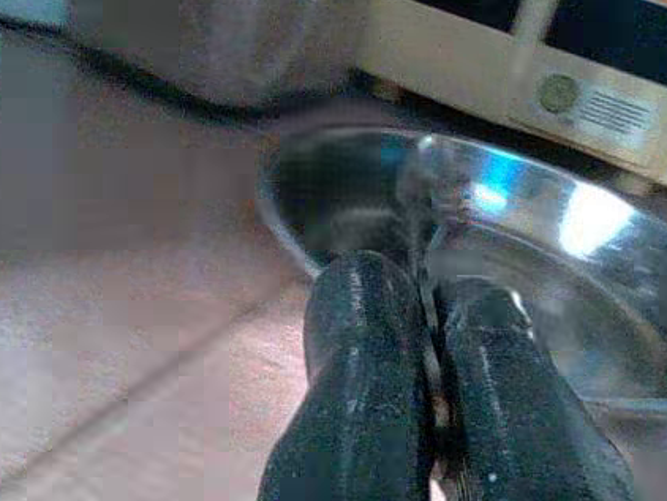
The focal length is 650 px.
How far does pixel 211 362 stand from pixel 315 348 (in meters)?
0.087

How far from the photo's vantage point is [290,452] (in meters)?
0.062

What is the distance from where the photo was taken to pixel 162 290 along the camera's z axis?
18.2 centimetres

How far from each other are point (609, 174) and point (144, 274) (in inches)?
9.98

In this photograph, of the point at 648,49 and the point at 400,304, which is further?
the point at 648,49

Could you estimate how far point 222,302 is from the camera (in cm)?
18.3

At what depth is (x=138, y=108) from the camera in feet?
0.941

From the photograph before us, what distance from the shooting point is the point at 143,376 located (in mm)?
153

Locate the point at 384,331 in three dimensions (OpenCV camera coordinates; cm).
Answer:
(0.6, 1.0, 7.5)

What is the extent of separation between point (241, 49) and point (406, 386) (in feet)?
0.772

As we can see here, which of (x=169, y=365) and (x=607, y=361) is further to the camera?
(x=607, y=361)

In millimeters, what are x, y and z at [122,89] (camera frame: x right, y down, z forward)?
(-96, -73, 299)

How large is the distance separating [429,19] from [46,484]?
284 mm

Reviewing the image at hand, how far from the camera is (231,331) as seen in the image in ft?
0.569

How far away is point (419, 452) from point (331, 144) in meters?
0.198

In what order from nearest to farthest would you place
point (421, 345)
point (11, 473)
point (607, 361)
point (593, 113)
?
point (421, 345) → point (11, 473) → point (607, 361) → point (593, 113)

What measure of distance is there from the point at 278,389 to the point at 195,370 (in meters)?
0.021

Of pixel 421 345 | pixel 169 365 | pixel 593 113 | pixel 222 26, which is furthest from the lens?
pixel 593 113

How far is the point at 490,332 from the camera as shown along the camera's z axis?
7.4cm

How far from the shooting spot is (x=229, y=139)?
0.916ft

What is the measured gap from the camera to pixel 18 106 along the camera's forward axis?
26.2 cm

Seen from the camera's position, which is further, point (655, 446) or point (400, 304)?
point (655, 446)

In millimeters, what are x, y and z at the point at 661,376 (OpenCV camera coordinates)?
(109, 42, 200)
